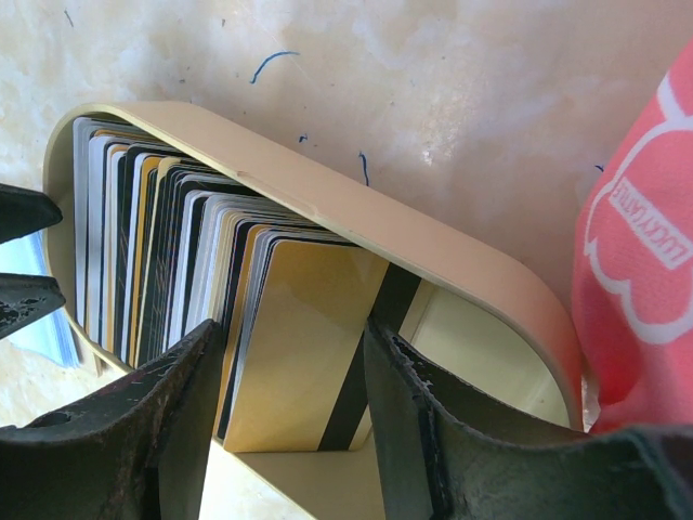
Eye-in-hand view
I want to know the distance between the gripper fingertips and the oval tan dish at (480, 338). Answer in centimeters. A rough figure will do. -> 6
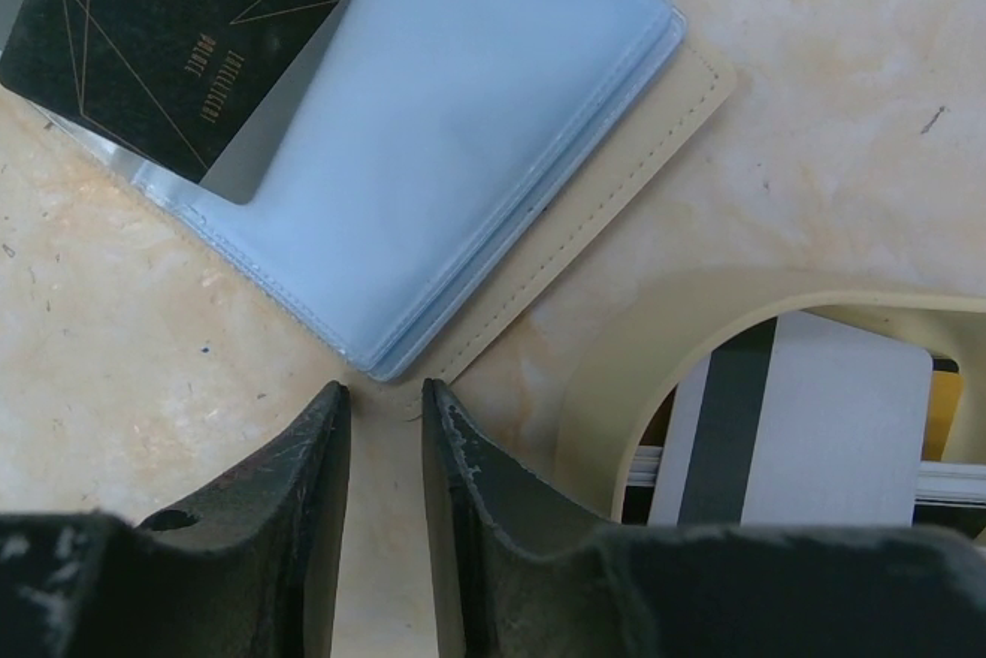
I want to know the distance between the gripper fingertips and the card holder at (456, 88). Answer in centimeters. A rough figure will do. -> 7
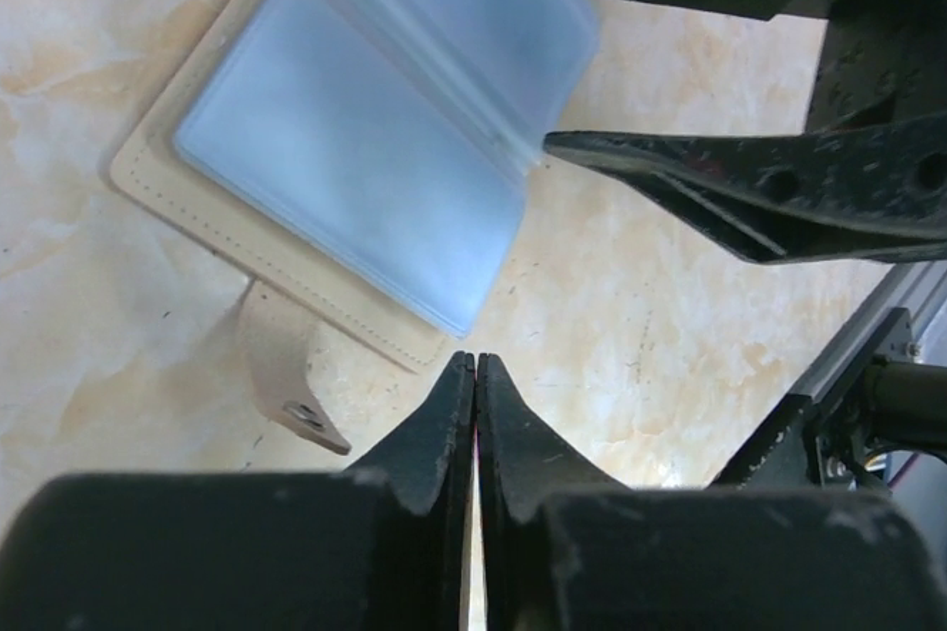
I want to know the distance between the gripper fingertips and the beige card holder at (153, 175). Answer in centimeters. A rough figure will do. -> 9
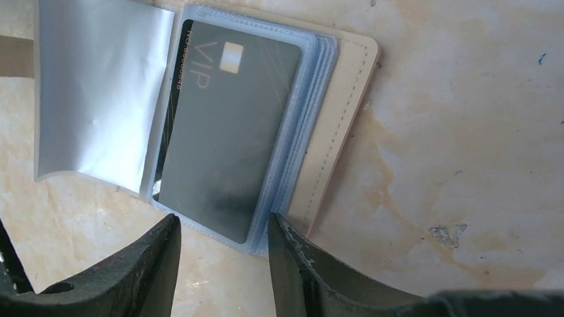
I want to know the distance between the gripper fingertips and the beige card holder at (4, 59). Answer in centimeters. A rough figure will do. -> 14
